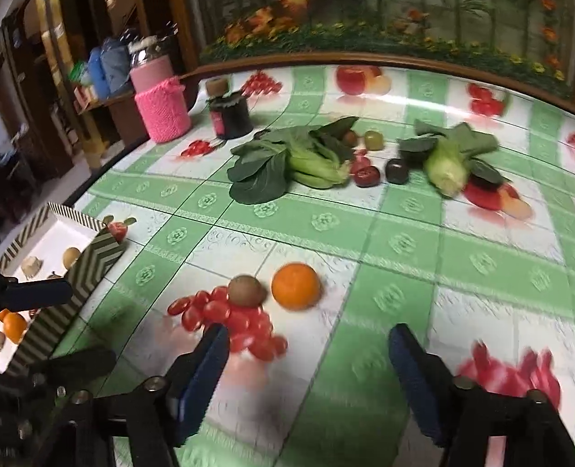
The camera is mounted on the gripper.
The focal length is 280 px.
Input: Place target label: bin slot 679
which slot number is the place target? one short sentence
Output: The place target is bin slot 679.
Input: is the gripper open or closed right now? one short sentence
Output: The gripper is open.
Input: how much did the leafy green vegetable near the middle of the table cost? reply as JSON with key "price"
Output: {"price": "can't tell from the photo"}
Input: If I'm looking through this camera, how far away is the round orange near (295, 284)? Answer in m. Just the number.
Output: 0.165
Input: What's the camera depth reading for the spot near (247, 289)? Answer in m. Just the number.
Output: 0.176
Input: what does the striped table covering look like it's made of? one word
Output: Fabric
